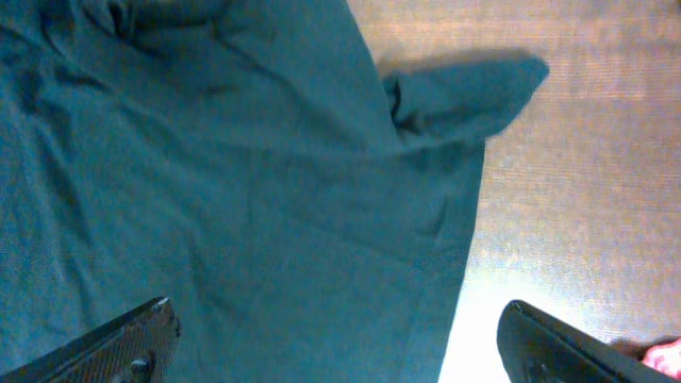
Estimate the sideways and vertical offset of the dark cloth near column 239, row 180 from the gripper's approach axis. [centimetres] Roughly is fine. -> Left: 9 centimetres, down: 5 centimetres
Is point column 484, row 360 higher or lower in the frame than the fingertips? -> Lower
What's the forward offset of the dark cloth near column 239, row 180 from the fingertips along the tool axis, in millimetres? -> 215 millimetres
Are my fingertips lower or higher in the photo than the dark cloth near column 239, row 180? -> Lower
